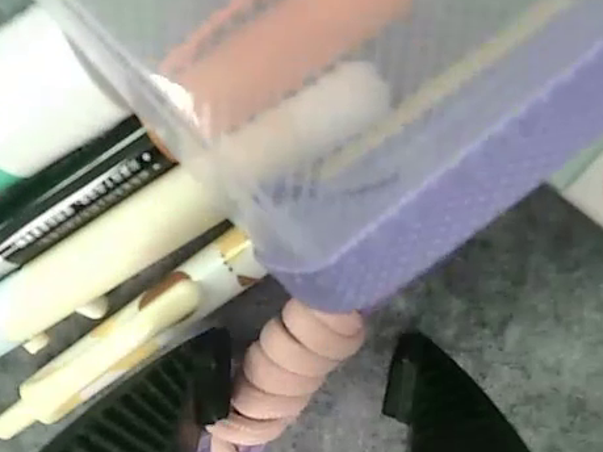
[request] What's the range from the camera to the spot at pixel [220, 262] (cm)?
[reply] 10.1
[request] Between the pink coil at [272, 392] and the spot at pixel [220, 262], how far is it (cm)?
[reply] 2.7
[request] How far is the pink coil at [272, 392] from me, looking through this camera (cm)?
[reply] 10.9
